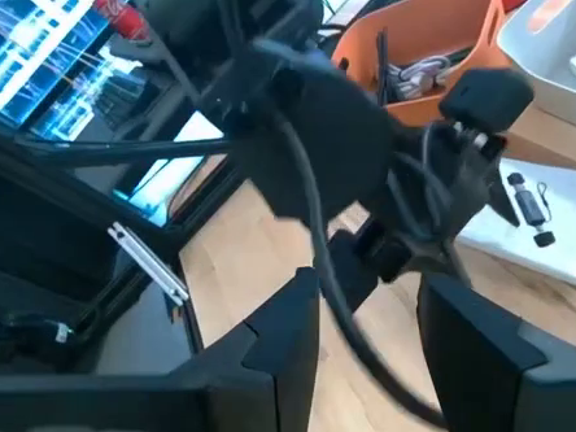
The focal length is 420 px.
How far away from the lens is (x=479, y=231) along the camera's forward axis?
0.325m

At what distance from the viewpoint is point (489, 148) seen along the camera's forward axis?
0.691 ft

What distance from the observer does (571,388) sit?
45 mm

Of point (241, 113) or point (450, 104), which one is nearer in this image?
point (241, 113)

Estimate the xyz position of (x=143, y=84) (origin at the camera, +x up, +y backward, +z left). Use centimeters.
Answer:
(31.2, -103.4, 34.0)

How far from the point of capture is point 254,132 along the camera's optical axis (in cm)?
18.1

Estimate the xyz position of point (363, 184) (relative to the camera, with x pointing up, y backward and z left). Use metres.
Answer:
(0.015, -0.193, -0.036)

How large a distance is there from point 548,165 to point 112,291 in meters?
0.655

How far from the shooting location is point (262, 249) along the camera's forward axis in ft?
1.777

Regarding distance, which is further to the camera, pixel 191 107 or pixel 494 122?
pixel 191 107

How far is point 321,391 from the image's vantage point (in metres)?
0.370

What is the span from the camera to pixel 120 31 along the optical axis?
111.7 cm

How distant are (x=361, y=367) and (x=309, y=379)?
0.290 metres

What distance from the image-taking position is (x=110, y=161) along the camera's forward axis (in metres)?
0.597

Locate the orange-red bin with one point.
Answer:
(423, 55)

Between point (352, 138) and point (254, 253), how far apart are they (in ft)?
1.245

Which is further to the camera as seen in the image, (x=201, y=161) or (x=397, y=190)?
(x=201, y=161)

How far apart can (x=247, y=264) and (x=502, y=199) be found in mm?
331
